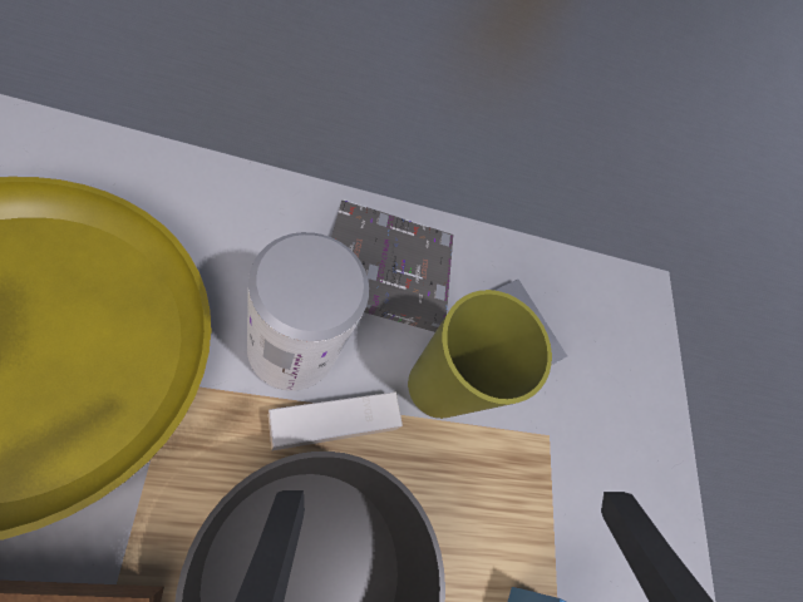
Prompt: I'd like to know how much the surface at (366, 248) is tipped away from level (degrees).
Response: 9

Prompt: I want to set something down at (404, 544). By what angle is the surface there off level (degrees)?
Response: 86

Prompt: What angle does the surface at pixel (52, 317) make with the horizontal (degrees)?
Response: 0

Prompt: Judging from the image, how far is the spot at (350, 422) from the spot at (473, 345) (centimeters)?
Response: 10.7

